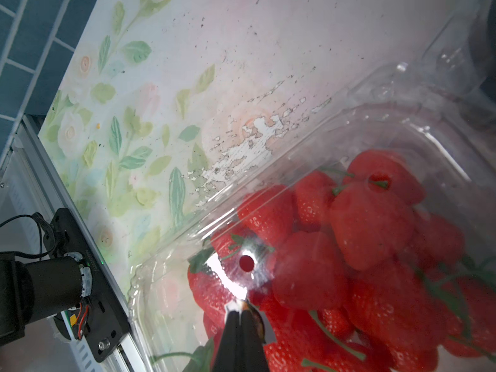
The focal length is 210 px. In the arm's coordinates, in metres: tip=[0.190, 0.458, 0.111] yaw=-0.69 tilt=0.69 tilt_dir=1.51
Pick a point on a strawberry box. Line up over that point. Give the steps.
Strawberry box: pixel (356, 230)
Going straight down, the gripper lands at: (264, 291)
Error right in the image ≈ 0.050 m
Error up in the image ≈ 0.037 m
Image right, in the arm's axes = (cos(yaw), sin(yaw)) = (cos(-0.69), sin(-0.69)) = (0.771, -0.637)
Image up, in the arm's axes = (-sin(yaw), cos(yaw)) = (0.637, 0.771)
Move = error right * image right + error up * image up = 0.050 * (0.771, -0.637) + 0.037 * (0.637, 0.771) = (0.062, -0.003) m
Goal = tip + move = (0.190, 0.458) + (0.062, -0.003) = (0.252, 0.455) m
Length of the move = sqrt(0.062^2 + (-0.003)^2) = 0.062 m
Lined up already (within 0.02 m)? 0.062 >= 0.02, so no
